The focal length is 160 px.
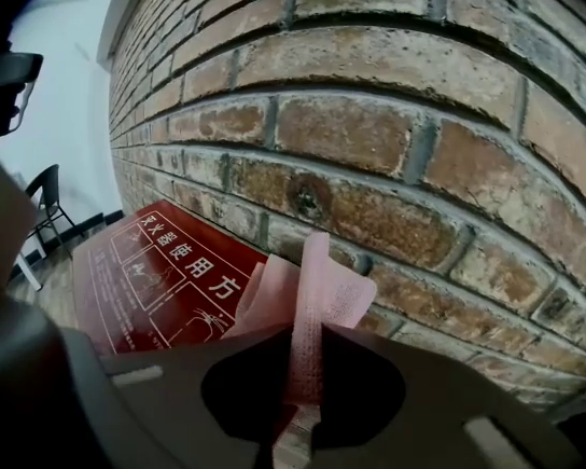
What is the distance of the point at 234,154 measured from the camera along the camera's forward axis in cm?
16.5

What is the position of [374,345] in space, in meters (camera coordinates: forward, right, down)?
(0.058, 0.036, 0.050)

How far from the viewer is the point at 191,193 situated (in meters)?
0.250

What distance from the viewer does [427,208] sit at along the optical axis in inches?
3.47

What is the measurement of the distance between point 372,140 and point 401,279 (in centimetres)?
11.1

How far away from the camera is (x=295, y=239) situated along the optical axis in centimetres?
16.3

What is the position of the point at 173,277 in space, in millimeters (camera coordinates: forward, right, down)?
(133, -112, 38)

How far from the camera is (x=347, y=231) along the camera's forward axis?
0.421ft

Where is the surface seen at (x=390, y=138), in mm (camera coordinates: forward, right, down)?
(87, 61, -64)

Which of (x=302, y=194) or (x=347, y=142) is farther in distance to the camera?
(x=302, y=194)

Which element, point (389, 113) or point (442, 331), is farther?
point (442, 331)

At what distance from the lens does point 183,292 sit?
0.122 meters

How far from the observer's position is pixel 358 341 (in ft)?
0.211

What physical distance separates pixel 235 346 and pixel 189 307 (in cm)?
7.6

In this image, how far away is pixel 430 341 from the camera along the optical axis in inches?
4.52

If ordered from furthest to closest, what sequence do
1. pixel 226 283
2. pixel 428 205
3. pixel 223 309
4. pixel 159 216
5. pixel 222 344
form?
1. pixel 159 216
2. pixel 226 283
3. pixel 223 309
4. pixel 428 205
5. pixel 222 344

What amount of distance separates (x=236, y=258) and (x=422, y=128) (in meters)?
0.186

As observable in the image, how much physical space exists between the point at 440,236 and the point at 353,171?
78 mm

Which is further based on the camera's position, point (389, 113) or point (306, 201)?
point (306, 201)

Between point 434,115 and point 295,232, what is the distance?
14.4 cm

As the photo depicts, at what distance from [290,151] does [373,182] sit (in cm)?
7.2

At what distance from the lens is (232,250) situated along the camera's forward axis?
17.0 centimetres

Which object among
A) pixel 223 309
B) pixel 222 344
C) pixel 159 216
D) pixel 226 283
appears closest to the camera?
pixel 222 344
